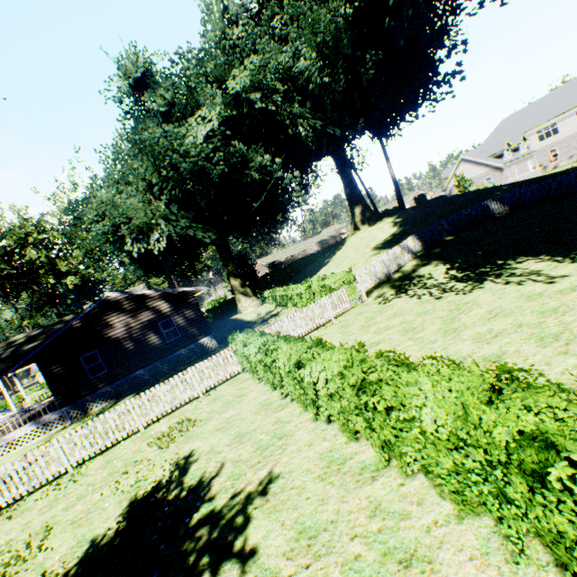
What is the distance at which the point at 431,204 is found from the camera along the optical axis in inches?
1231

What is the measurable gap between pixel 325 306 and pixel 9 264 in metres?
40.3

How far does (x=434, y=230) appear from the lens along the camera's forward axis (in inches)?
764

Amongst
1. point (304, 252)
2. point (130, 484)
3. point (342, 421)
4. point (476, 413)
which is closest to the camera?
point (476, 413)

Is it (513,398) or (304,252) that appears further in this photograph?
(304,252)

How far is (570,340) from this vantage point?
20.4 ft

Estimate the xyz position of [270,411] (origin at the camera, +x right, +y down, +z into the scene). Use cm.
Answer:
(-53, 371, 870)

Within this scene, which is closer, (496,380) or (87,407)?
(496,380)

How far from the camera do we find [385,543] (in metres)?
3.85

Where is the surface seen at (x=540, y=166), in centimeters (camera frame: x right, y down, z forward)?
(3914, -1898, 4481)

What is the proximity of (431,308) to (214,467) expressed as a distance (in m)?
9.31

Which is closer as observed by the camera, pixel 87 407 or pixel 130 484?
pixel 130 484

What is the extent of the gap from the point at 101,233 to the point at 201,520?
26975 mm

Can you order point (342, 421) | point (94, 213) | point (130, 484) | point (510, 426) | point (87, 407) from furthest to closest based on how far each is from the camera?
point (94, 213), point (87, 407), point (130, 484), point (342, 421), point (510, 426)

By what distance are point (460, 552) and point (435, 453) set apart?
1.03 metres

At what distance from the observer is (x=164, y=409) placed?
11914 mm

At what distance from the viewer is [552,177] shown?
29.6m

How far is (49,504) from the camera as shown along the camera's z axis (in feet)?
29.1

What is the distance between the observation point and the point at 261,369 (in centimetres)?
987

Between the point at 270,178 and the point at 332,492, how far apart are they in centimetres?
2254

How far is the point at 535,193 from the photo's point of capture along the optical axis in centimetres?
2000

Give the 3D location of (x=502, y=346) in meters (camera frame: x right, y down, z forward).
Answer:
(5.19, 1.41, 7.00)

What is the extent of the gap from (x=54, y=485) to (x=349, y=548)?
11350 mm
